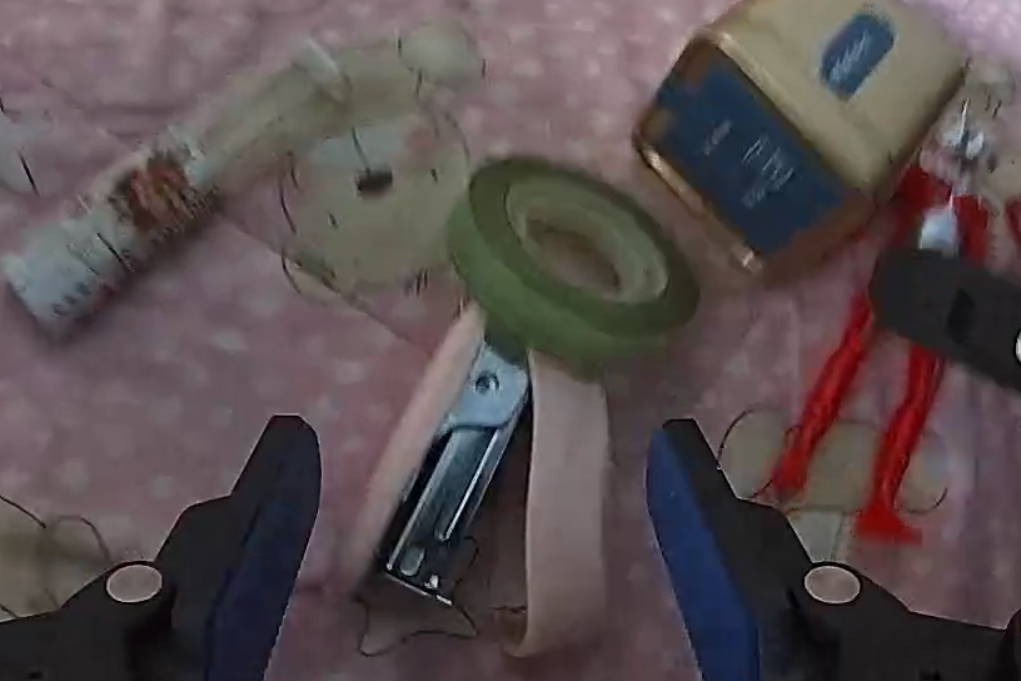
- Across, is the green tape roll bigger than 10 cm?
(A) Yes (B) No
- B
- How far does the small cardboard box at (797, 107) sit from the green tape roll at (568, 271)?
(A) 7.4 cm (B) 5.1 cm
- B
